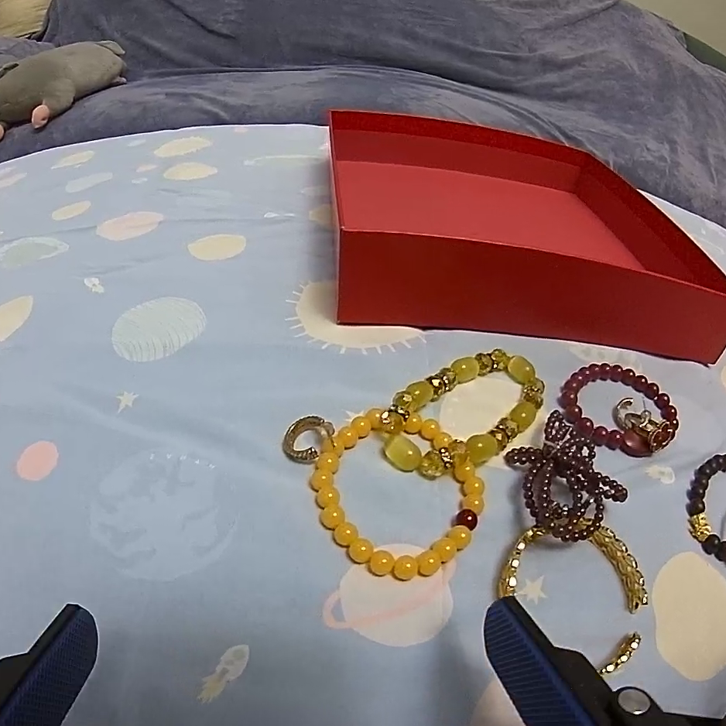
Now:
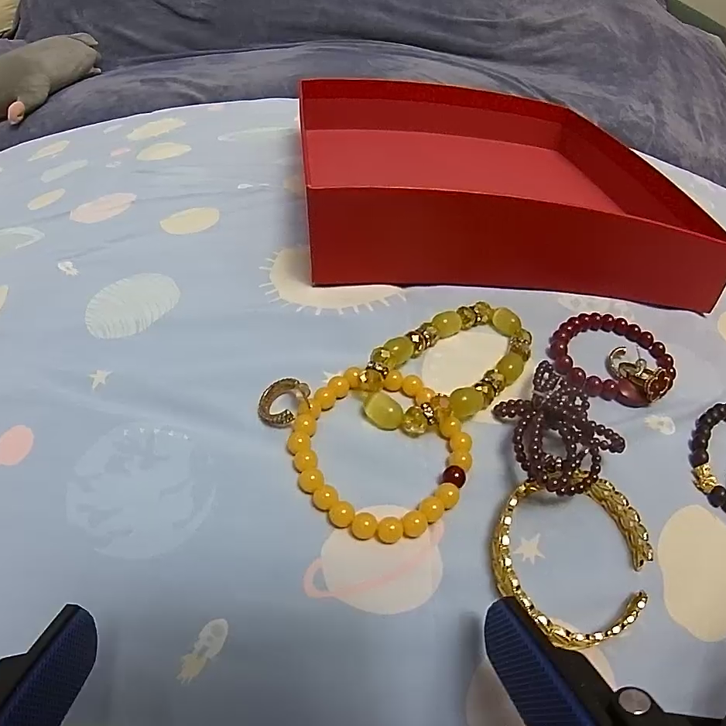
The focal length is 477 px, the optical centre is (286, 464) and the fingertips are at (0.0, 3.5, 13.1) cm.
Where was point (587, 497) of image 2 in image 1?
[589, 543]
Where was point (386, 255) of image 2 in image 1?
[411, 298]
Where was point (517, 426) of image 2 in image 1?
[527, 473]
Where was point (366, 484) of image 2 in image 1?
[384, 522]
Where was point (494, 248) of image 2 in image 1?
[514, 298]
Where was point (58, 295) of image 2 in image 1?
[83, 311]
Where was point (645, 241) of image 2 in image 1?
[657, 295]
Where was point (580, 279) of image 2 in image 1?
[593, 330]
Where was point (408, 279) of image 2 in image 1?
[429, 323]
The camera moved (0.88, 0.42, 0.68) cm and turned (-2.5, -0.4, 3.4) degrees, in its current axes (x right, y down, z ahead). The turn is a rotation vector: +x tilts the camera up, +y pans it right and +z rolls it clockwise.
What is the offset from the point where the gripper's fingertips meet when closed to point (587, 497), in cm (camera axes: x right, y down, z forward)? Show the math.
Match in image 1: (589, 543)
Lens distortion: too large to triangulate
Depth by eye ≈ 13.8 cm
Right of the camera ≈ 10.2 cm
Down from the camera ≈ 1.1 cm
Offset = (right, down, depth) - fingertips = (10.2, 1.1, 13.8) - (0.0, 3.5, 13.1) = (10.2, -2.4, 0.7) cm
Between the fingers? no
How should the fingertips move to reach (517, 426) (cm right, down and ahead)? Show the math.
Match in image 1: (527, 473)
Lens distortion: too large to triangulate
Depth by eye ≈ 14.3 cm
Right of the camera ≈ 7.5 cm
Down from the camera ≈ -1.3 cm
Offset = (right, down, depth) - fingertips = (7.5, -1.3, 14.3) - (0.0, 3.5, 13.1) = (7.5, -4.8, 1.2) cm
Between the fingers? no
